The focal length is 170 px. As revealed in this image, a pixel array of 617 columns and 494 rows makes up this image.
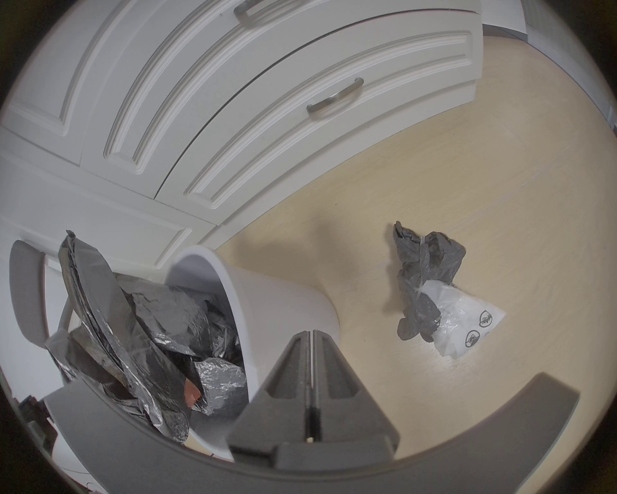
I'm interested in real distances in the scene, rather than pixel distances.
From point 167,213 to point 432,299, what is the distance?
0.54 m

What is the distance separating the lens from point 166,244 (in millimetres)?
408

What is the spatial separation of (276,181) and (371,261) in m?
0.27

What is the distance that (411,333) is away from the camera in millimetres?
176

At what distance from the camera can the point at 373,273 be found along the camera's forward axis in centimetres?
29.0

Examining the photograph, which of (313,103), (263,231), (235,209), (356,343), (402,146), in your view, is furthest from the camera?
(263,231)

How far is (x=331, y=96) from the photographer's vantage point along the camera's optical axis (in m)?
0.22

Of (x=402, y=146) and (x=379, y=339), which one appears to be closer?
(x=379, y=339)

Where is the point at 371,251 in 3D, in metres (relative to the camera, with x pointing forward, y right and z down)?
(0.302, 0.118, 0.008)

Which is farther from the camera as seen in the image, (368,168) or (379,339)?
(368,168)

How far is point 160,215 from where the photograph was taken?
1.026 ft

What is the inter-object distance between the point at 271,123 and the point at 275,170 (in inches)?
4.10

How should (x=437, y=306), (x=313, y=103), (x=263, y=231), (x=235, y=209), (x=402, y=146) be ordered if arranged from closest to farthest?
(x=437, y=306) < (x=313, y=103) < (x=402, y=146) < (x=235, y=209) < (x=263, y=231)

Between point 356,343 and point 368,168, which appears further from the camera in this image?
point 368,168

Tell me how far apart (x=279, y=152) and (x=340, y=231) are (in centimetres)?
20.2

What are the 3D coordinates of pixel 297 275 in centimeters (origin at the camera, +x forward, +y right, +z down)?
(36.6, -2.4, 6.1)

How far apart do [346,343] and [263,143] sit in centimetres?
39.6

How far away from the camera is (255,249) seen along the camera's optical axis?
44.7cm

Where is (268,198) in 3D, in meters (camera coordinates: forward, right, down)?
(0.411, -0.102, -0.126)

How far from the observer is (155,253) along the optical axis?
1.377ft

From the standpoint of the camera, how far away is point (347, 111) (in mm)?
248

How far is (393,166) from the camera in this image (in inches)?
12.44

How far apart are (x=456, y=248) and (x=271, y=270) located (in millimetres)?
370
